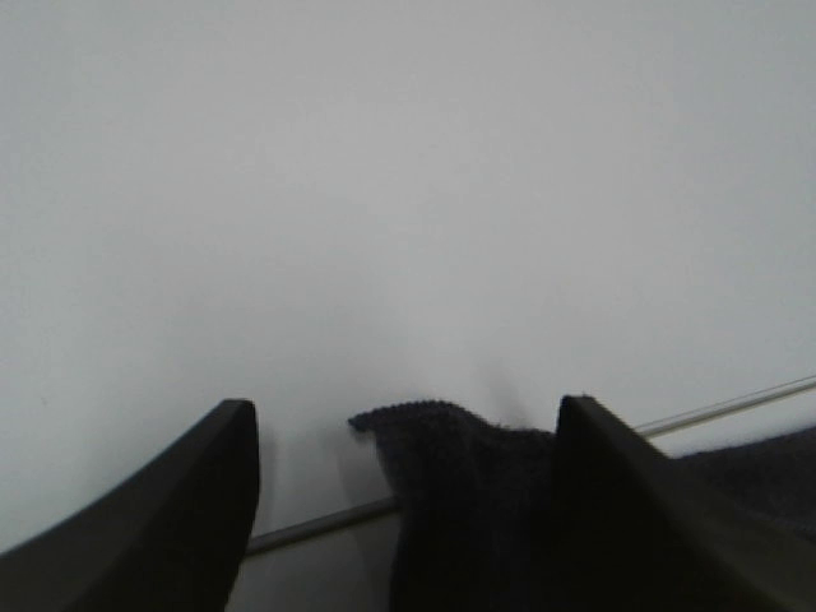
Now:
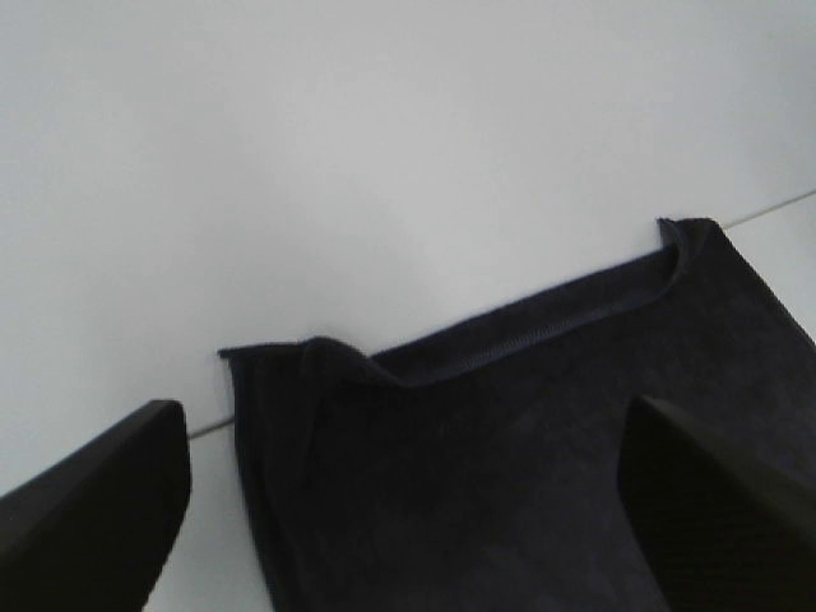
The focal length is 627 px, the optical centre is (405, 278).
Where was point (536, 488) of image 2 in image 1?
out of view
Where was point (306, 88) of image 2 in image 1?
[390, 63]
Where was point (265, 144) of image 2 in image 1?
[320, 120]
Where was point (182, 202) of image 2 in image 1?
[168, 179]
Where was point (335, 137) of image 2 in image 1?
[430, 123]
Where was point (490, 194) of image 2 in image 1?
[687, 223]
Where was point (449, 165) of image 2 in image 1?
[612, 177]
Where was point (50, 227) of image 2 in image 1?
out of view
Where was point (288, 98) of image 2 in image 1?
[363, 71]
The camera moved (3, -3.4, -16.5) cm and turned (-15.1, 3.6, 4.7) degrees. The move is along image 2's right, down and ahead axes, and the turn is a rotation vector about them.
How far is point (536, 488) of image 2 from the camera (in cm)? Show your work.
Same point in image 1: out of view, so can't triangulate
Depth ≈ 31.4 cm
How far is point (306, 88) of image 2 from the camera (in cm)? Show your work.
Same point in image 1: (390, 63)
Lens distortion: small
Corrected for the turn = (390, 63) rotated by (15.1, -3.6, -4.7) degrees = (318, -143)
Disparity in y = -143 − 88 = -231 px
Pixels from centre = -143 − 278 = -421 px
Depth = (focal length × move down − pixels from centre × move ahead) ÷ disparity = (627 × (-3.4) − (-421) × (-16.5)) ÷ (-231) = (-2131.8 − 6946.5) ÷ (-231) = -9078.3 ÷ (-231) = 39.3 cm
